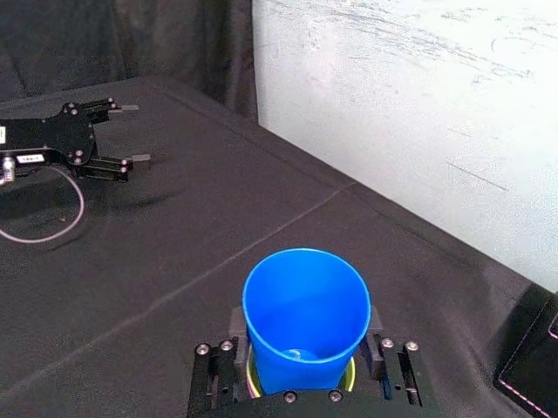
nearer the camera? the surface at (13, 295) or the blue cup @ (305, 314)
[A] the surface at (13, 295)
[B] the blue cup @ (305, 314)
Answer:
[B]
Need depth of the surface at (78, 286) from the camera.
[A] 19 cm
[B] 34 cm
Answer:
[B]
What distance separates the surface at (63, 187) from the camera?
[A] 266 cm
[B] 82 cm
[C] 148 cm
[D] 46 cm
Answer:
[D]
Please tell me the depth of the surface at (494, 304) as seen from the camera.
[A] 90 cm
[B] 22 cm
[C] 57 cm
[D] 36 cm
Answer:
[D]
